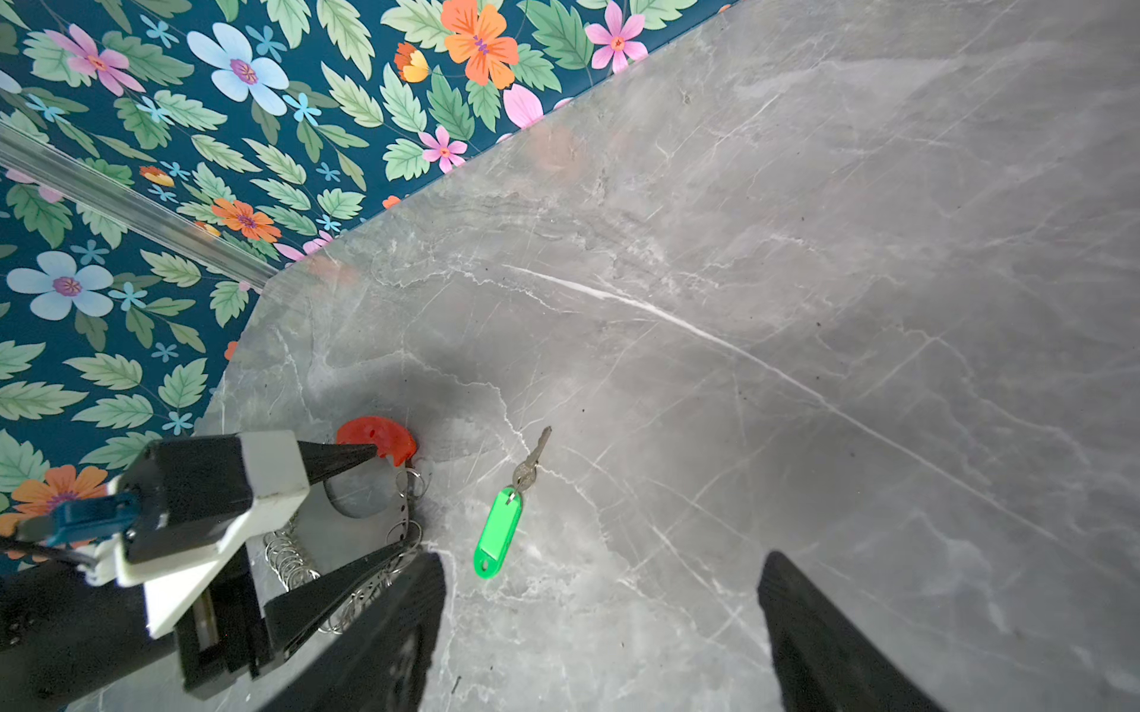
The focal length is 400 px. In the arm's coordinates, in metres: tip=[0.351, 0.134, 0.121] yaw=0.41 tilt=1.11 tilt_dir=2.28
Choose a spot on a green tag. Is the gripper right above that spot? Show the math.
Green tag: pixel (504, 515)
Spot straight below the gripper: (722, 586)
Offset right in the picture ≈ -0.123 m
Offset up in the picture ≈ 0.038 m
Picture right, in the arm's axes = (cos(yaw), sin(yaw)) = (cos(0.41), sin(0.41)) = (0.917, 0.399)
Picture up, in the arm's axes = (-sin(yaw), cos(yaw)) = (-0.399, 0.917)
Move = offset right × picture right + offset up × picture up = -0.123 × (0.917, 0.399) + 0.038 × (-0.399, 0.917) = (-0.128, -0.014) m
New position = tip + move = (0.351, 0.134) + (-0.128, -0.014) = (0.223, 0.120) m
Length of the move = √((-0.128)² + (-0.014)²) = 0.129 m
Lined up (within 0.02 m)? 0.129 ≥ 0.02, so no
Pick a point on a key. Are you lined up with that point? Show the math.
Key: pixel (524, 476)
Spot straight below the gripper: (722, 586)
Offset right in the picture ≈ -0.110 m
Offset up in the picture ≈ 0.059 m
Picture right, in the arm's axes = (cos(yaw), sin(yaw)) = (cos(0.41), sin(0.41)) = (0.917, 0.399)
Picture up, in the arm's axes = (-sin(yaw), cos(yaw)) = (-0.399, 0.917)
Move = offset right × picture right + offset up × picture up = -0.110 × (0.917, 0.399) + 0.059 × (-0.399, 0.917) = (-0.124, 0.010) m
New position = tip + move = (0.351, 0.134) + (-0.124, 0.010) = (0.227, 0.144) m
Length of the move = √((-0.124)² + 0.010²) = 0.124 m
Lined up (within 0.02 m)? 0.124 ≥ 0.02, so no
